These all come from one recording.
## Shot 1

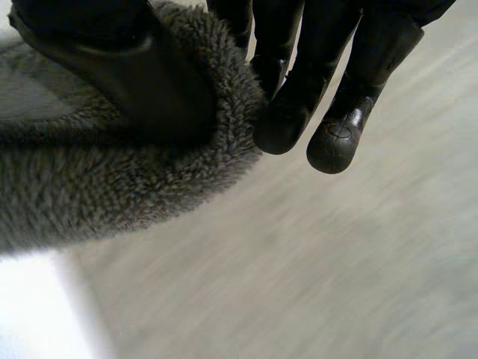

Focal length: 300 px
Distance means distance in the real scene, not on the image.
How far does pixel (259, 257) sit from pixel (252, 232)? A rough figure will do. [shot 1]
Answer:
Around 2 in.
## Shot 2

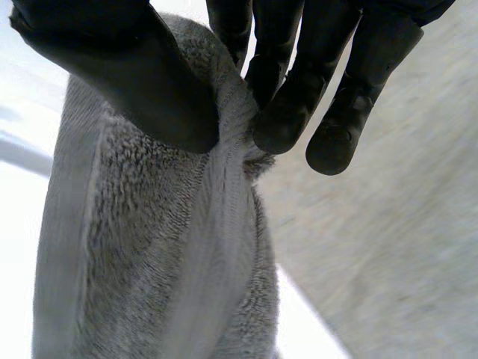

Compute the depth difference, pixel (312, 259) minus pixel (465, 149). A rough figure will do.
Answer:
Something like 6 in.
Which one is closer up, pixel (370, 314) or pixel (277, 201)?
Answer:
Pixel (370, 314), I think.
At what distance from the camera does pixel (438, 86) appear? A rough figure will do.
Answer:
24 in from the camera.
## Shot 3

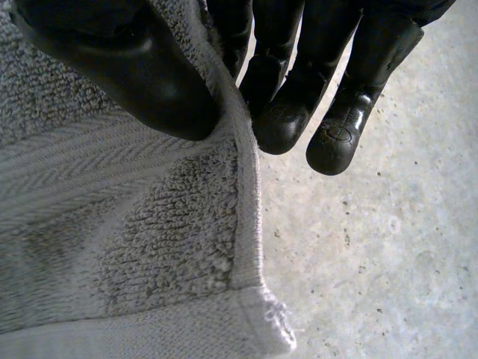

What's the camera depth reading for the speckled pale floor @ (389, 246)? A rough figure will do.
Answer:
Around 25 in.
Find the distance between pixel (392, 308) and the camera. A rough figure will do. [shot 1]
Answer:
Maybe 21 in.
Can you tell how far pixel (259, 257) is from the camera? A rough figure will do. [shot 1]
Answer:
Looks like 23 in.
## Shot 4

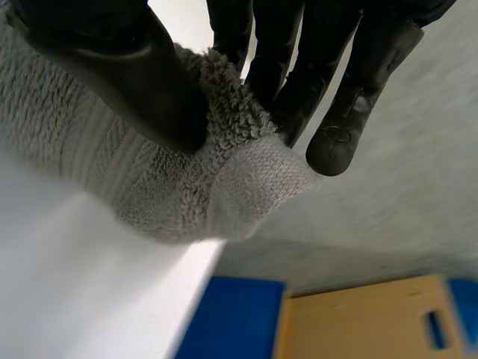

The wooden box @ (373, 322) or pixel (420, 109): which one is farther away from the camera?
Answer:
The wooden box @ (373, 322) is deeper.
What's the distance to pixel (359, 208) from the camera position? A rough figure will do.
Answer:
Depth: 28 in.
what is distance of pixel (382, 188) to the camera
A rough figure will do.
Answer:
About 26 in from the camera.
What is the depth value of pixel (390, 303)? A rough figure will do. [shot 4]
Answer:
32 in or so.
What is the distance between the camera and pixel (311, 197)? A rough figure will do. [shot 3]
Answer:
About 24 in from the camera.
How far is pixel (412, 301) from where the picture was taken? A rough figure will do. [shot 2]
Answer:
Somewhere near 20 in.
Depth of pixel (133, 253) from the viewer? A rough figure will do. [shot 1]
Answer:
Around 24 in.
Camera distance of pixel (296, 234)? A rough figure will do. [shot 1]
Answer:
Estimated at 24 in.
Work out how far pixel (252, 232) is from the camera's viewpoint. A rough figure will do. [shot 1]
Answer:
I'd say 24 in.
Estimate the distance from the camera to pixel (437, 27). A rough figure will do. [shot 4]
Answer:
I'd say 19 in.
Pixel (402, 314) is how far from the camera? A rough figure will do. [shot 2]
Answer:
20 in, roughly.
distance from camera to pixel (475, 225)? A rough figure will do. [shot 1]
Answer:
Depth: 22 in.
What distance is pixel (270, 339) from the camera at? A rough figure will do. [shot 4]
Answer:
Roughly 34 in.
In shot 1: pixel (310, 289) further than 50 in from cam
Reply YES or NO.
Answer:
NO
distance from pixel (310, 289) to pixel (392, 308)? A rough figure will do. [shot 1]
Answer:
I get 6 in.
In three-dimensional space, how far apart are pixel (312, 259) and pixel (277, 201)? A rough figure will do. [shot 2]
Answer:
They're about 8 in apart.
